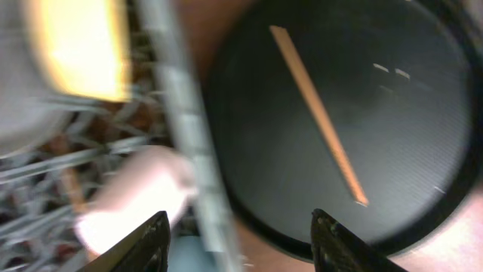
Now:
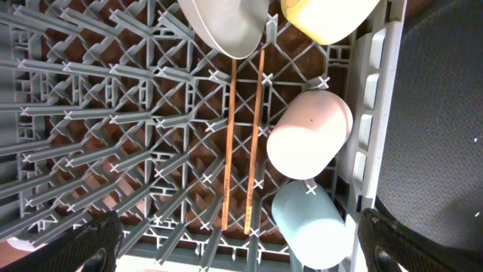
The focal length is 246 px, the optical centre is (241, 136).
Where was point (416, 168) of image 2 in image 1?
[289, 180]
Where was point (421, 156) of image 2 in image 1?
[289, 166]
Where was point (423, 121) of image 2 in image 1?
[277, 133]
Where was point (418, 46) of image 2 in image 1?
[241, 65]
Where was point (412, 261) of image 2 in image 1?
on the gripper
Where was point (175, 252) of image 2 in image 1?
out of view
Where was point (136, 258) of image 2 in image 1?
out of view
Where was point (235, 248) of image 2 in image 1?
out of view
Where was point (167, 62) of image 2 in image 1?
out of view
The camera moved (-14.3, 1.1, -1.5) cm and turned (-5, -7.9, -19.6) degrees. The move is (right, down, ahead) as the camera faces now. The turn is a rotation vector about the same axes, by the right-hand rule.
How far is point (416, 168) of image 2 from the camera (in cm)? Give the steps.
Same point in image 1: (289, 180)
Lens distortion: small
Corrected for the turn = (289, 180) rotated by (5, 7.9, 19.6) degrees = (309, 179)
Parallax in x = 309 - 416 = -107 px
Pixels from centre = 309 - 241 = 68 px
Depth = (focal length * move right - pixels from centre * move ahead) / parallax = (246 * (-14.3) - 68 * (-1.5)) / (-107) = (-3517.8 - (-102)) / (-107) = -3415.8 / (-107) = 31.9 cm
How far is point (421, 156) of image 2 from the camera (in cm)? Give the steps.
Same point in image 1: (289, 166)
Lens distortion: small
Corrected for the turn = (289, 166) rotated by (5, 7.9, 19.6) degrees = (314, 166)
Parallax in x = 314 - 421 = -107 px
Pixels from centre = 314 - 241 = 73 px
Depth = (focal length * move right - pixels from centre * move ahead) / parallax = (246 * (-14.3) - 73 * (-1.5)) / (-107) = (-3517.8 - (-109.5)) / (-107) = -3408.3 / (-107) = 31.9 cm
